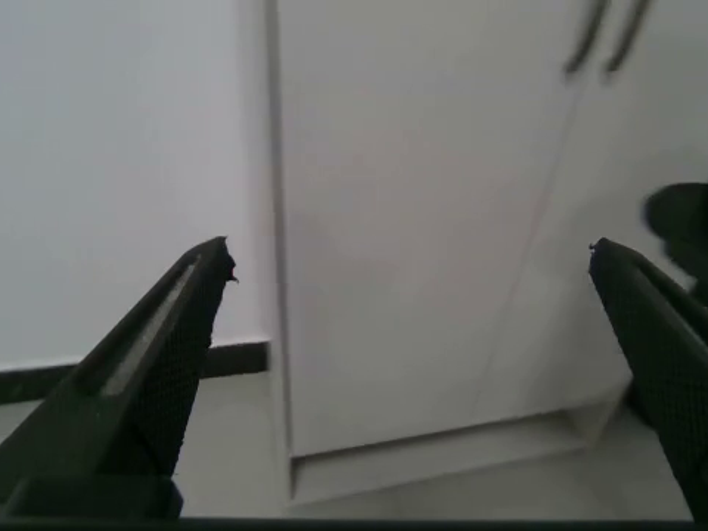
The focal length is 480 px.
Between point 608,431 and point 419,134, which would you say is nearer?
point 419,134

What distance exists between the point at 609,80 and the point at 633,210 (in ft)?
0.549

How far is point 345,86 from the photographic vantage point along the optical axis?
0.350 metres

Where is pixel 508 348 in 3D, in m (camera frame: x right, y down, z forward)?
(0.198, 0.107, 0.610)

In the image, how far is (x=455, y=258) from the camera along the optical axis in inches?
19.08

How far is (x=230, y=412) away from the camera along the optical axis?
80.9cm

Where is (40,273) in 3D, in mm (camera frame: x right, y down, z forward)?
(-426, 11, 664)

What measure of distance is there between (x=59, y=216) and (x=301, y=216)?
401 mm

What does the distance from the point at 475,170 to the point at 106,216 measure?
48.4cm

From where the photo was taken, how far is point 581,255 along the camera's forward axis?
1.758 feet

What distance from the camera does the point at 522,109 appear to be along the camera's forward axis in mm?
404

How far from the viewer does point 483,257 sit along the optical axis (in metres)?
0.495

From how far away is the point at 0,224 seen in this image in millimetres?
614

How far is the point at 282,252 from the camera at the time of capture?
423mm

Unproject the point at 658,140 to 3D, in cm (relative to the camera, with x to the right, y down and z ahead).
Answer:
(30.7, -12.6, 47.0)

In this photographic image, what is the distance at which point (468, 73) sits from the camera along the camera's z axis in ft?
1.216

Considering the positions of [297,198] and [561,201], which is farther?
[561,201]

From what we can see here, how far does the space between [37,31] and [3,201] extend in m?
0.210

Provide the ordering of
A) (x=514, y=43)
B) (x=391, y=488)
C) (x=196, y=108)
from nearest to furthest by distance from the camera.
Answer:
(x=514, y=43) → (x=196, y=108) → (x=391, y=488)

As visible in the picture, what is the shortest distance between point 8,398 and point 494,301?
746 millimetres

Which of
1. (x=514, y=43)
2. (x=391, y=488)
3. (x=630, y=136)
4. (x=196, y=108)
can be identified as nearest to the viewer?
(x=514, y=43)

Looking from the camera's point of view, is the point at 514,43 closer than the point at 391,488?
Yes

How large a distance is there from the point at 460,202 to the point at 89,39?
0.438 meters
